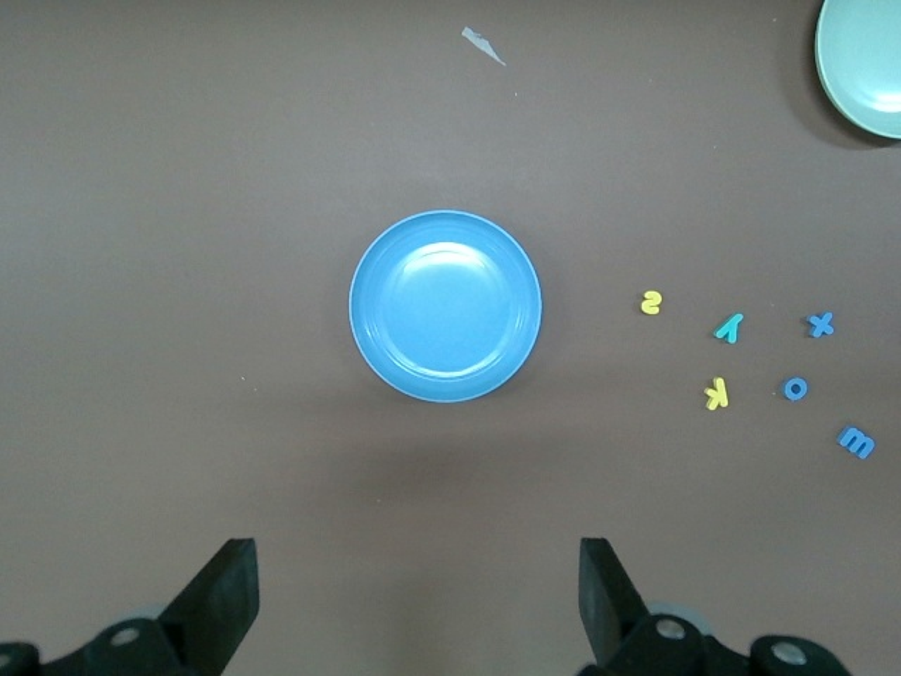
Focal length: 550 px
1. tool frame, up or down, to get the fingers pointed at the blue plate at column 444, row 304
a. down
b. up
b
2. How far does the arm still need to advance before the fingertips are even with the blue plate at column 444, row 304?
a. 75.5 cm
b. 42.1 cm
b
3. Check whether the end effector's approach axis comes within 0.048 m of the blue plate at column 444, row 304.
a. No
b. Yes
a
